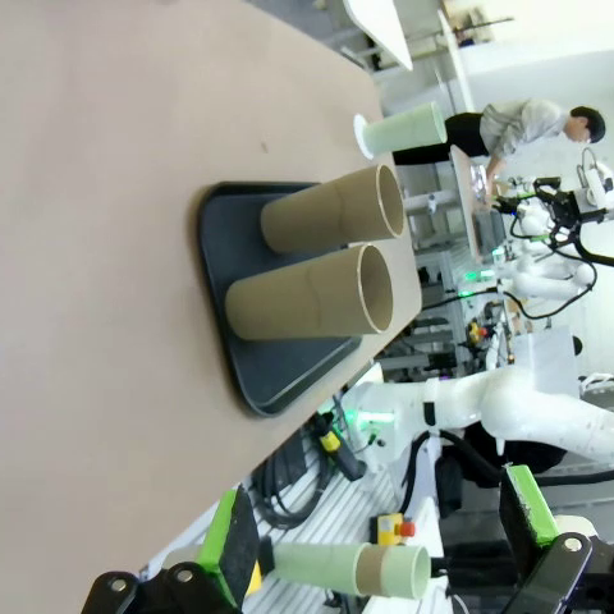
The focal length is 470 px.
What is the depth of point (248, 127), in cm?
54.9
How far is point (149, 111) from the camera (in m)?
0.392
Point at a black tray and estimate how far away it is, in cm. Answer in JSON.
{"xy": [274, 371], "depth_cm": 53.6}
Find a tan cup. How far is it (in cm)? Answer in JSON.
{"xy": [357, 207], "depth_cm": 48.2}
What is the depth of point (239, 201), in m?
0.515
